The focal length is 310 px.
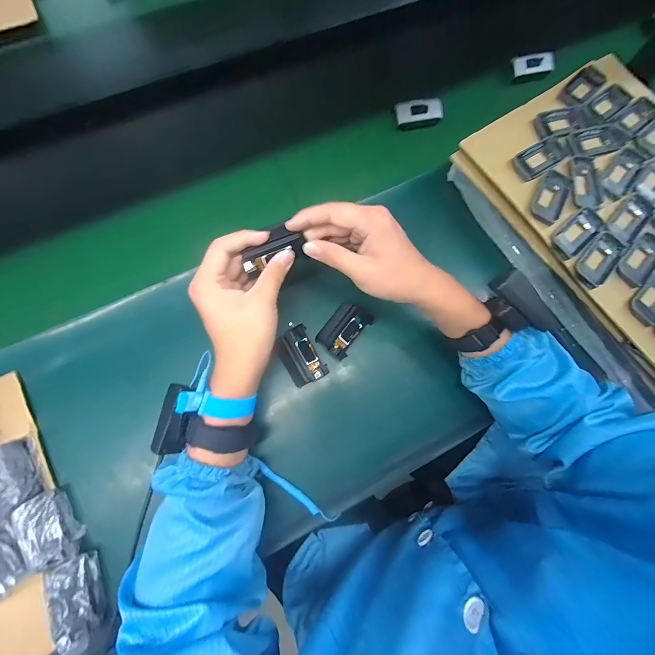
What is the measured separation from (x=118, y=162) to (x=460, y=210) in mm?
679

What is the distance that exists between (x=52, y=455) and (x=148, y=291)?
8.62 inches

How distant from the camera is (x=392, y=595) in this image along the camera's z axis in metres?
0.264

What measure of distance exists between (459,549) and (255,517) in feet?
0.643

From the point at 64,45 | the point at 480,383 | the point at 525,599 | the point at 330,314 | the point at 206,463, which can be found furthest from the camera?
the point at 64,45

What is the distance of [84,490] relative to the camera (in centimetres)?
35.7

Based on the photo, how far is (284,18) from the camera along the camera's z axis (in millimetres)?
747

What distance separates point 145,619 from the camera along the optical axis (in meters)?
0.259

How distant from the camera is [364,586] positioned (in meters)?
0.298

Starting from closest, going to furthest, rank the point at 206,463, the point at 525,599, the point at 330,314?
the point at 525,599 → the point at 206,463 → the point at 330,314

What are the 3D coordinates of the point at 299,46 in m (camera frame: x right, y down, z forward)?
(-0.075, -0.749, 0.821)

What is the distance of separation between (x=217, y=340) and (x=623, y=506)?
0.365 meters

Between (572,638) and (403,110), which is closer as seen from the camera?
(572,638)

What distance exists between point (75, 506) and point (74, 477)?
3.1 cm

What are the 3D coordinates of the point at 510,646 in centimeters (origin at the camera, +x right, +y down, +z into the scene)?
(11.1, 19.4, 18.8)

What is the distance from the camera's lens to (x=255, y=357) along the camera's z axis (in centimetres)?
30.7

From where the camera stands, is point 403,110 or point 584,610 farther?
point 403,110

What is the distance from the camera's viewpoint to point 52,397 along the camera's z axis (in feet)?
1.222

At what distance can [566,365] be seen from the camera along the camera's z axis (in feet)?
1.077

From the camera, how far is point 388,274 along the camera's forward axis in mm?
313

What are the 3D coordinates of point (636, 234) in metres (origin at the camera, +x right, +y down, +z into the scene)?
(0.382, -0.115, 0.381)

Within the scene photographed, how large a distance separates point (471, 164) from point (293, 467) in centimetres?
44.6

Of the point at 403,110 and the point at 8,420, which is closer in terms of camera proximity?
the point at 8,420
